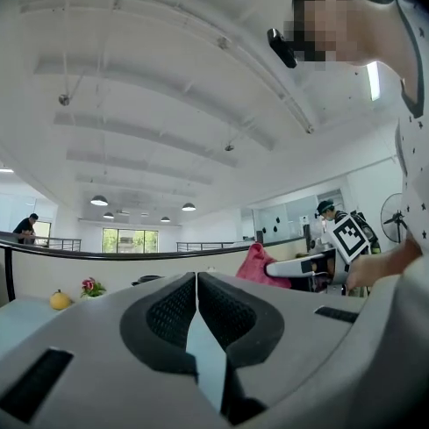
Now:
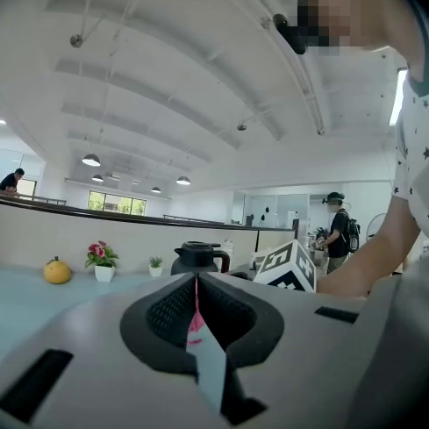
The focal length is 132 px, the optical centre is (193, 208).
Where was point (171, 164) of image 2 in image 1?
[175, 193]
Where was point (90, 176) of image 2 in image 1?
[102, 214]
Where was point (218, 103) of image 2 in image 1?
[204, 130]
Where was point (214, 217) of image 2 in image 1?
[225, 237]
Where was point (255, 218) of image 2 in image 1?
[267, 231]
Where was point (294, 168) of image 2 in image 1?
[293, 173]
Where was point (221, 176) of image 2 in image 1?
[225, 196]
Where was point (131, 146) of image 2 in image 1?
[135, 183]
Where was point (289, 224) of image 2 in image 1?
[301, 230]
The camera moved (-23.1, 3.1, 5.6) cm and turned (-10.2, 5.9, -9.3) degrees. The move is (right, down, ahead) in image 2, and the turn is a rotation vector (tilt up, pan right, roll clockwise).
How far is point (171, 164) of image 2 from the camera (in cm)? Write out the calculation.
Match in image 1: (175, 193)
Lens distortion: small
With the camera's turn undone = (175, 193) rotated by (10.2, -5.9, 9.3) degrees = (165, 164)
Disparity in x = 165 − 171 = -6 px, too small to triangulate
Depth ≈ 536.4 cm
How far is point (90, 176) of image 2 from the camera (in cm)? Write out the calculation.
Match in image 1: (102, 214)
Lens distortion: too large to triangulate
Depth ≈ 472.0 cm
